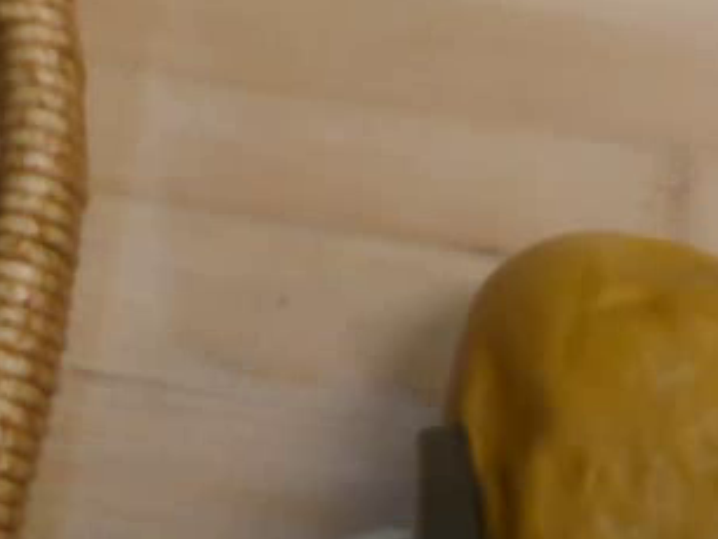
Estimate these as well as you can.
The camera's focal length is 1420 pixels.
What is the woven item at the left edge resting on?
It is resting on a pale wooden surface.
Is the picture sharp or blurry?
Somewhat blurry, with soft detail.
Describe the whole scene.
A light wooden surface with plank lines fills most of the view. The curved edge of a tan woven item runs down the left side, and a rounded yellow-orange object sits at the lower right. A dark piece, probably part of the gripper, is against the rounded object at the bottom.
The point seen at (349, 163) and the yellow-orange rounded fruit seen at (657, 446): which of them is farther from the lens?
point seen at (349, 163)
